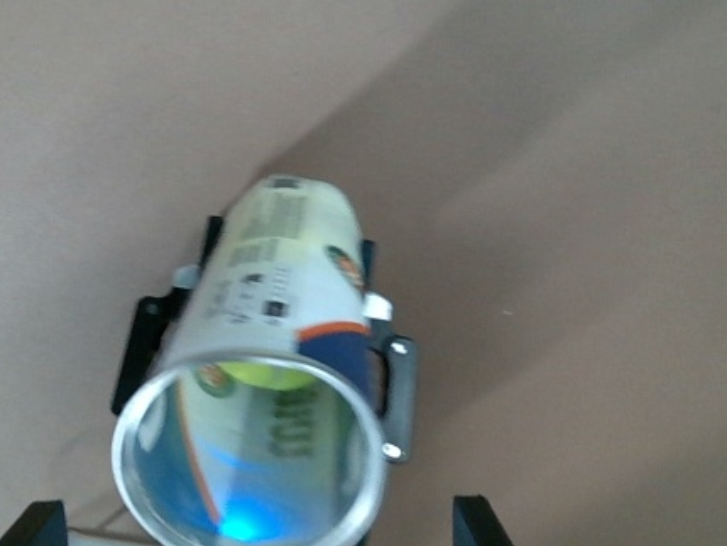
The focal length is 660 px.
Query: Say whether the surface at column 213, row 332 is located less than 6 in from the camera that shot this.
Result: No
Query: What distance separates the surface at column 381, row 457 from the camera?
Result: About 7.2 in
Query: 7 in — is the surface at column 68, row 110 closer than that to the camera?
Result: No
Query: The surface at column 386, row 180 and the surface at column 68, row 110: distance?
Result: About 6.9 in
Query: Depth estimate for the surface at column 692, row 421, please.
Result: About 18.1 in
